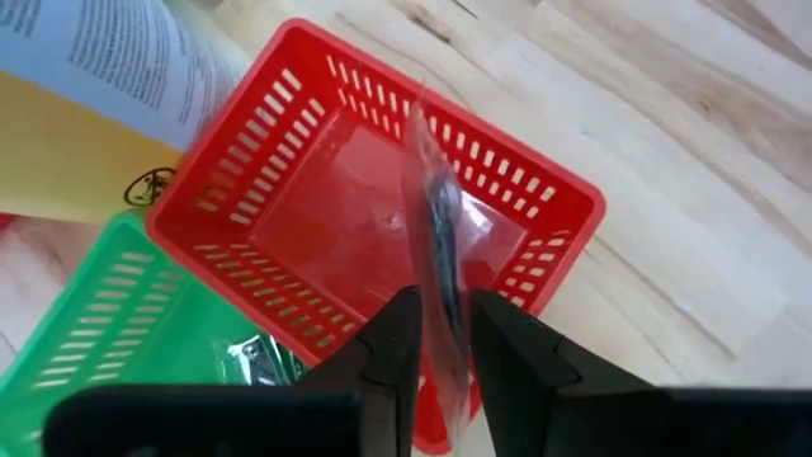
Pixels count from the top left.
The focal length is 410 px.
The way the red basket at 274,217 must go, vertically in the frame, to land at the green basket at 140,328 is down.
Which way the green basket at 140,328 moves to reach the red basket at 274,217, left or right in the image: right.
